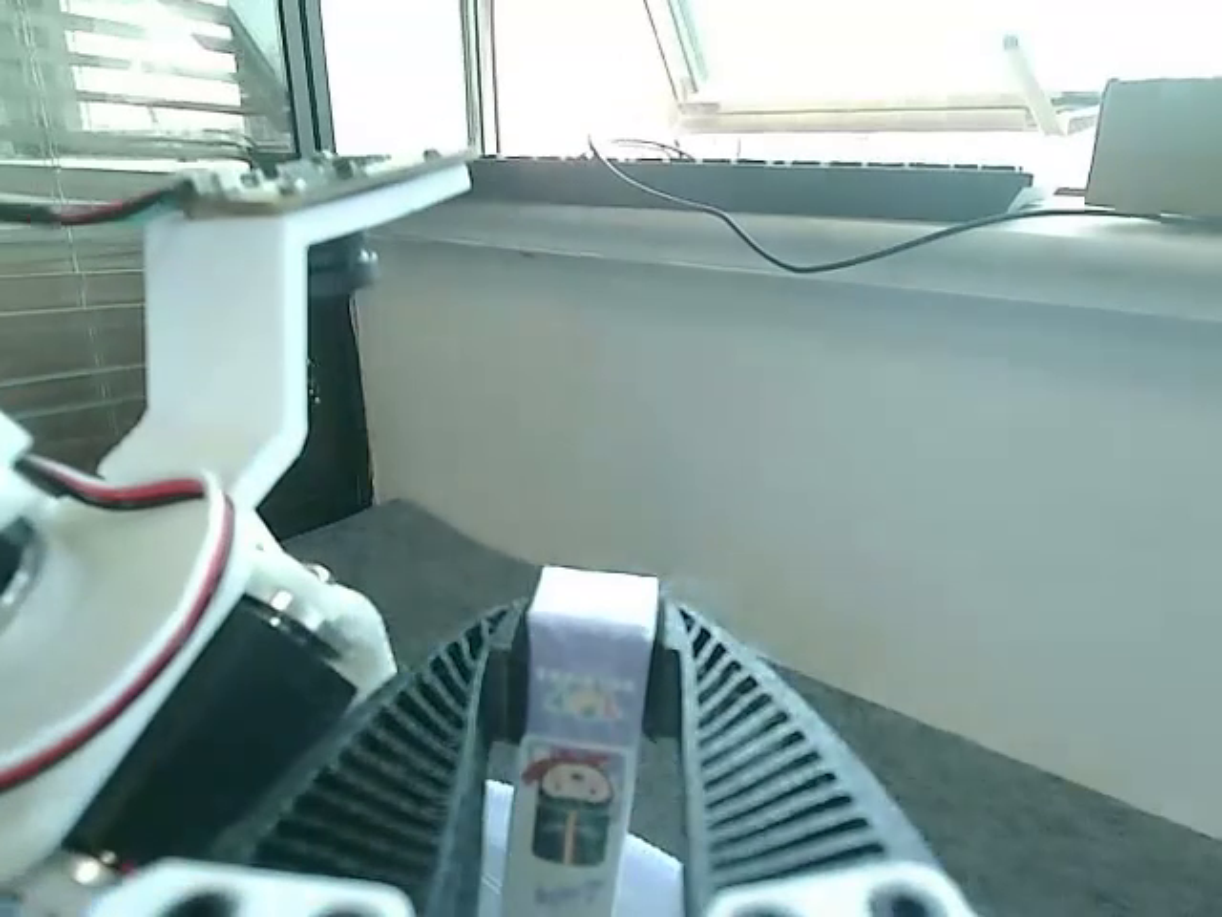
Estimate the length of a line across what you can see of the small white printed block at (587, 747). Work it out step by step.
Physical span ≈ 1.6 cm
Edge pixels: (520, 739), (636, 754)
Span in pixels = √((636 − 520)² + (754 − 739)²) = 117 px
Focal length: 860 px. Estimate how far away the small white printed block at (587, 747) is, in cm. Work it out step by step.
Depth = focal length × physical span ÷ span in pixels = 860 × 1.6 ÷ 117 = 11.8 cm
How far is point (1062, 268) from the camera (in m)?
0.314
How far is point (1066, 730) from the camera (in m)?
0.440
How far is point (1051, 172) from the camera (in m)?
0.342
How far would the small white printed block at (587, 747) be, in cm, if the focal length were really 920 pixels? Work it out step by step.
Depth = focal length × physical span ÷ span in pixels = 920 × 1.6 ÷ 117 = 12.6 cm
